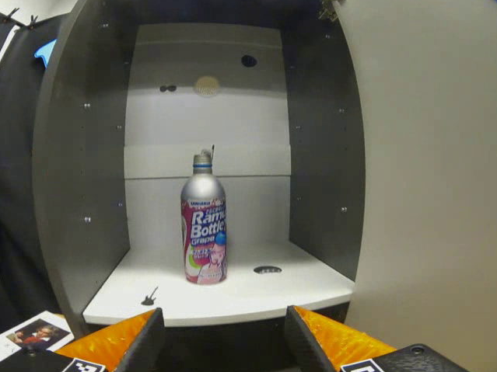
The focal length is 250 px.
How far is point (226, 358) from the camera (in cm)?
36.3
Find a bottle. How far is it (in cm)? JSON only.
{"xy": [201, 195], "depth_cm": 30.1}
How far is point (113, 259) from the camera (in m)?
0.36
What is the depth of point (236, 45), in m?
0.46
